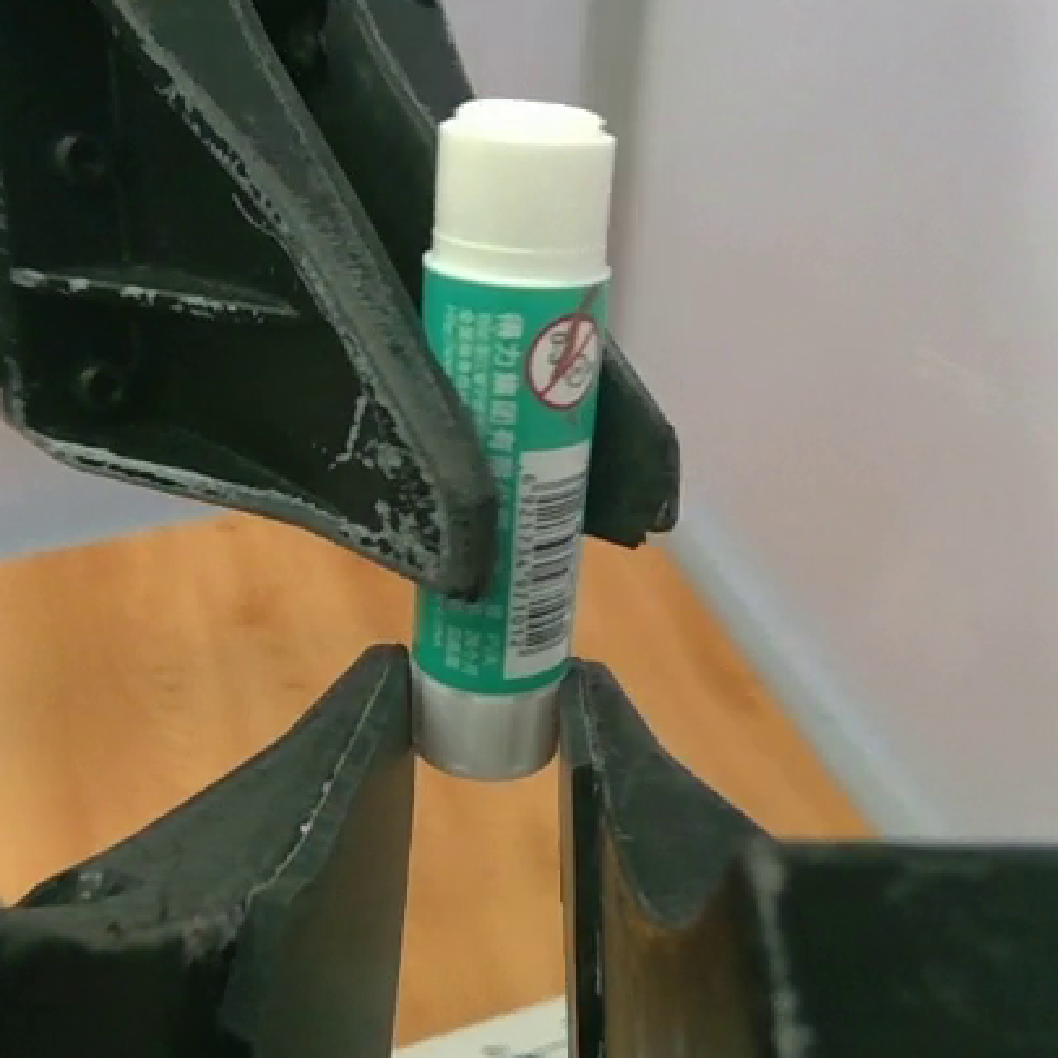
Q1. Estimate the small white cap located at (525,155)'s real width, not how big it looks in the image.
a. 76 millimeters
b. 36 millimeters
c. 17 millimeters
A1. c

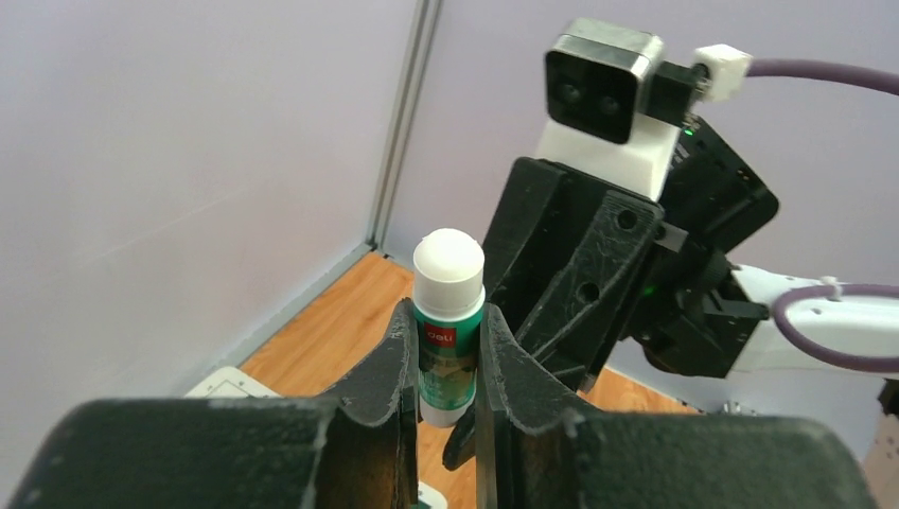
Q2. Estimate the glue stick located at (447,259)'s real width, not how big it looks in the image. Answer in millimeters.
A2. 16 millimeters.

